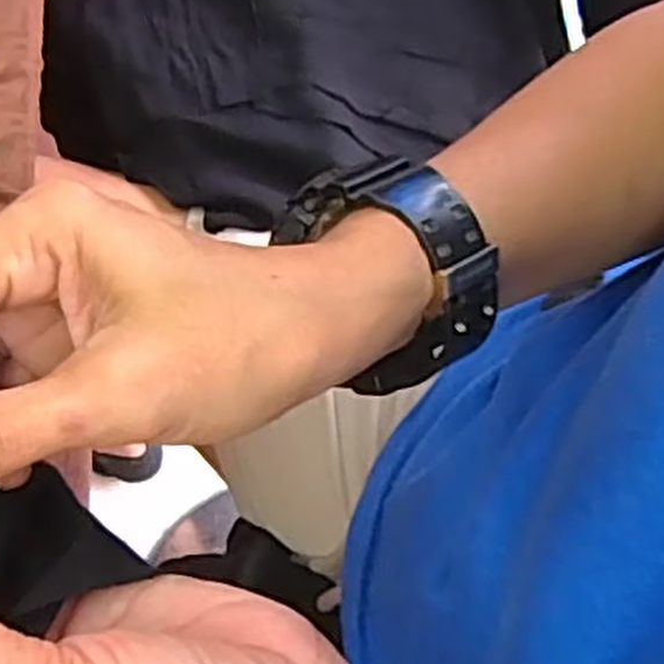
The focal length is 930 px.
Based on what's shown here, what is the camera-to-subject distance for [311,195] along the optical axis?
0.282 meters

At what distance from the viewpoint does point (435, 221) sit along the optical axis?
27.2 centimetres

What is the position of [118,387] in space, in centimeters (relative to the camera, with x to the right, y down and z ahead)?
(-4.9, 1.3, 20.8)

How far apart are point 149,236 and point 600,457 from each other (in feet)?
0.486

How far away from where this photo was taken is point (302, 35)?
21.92 inches

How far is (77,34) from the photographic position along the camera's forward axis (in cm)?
57.0

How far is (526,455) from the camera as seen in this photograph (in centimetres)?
34.3

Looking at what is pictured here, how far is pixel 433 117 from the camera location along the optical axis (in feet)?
1.895

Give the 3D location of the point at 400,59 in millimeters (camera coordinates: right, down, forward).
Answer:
(39, -168, 573)

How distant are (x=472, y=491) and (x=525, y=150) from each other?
140mm

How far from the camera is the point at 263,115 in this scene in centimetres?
54.0

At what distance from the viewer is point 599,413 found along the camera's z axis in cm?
29.6

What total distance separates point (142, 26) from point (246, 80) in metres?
0.082

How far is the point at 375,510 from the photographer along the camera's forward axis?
47.0 cm

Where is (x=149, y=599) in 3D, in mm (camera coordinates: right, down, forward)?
(-48, 69, 241)
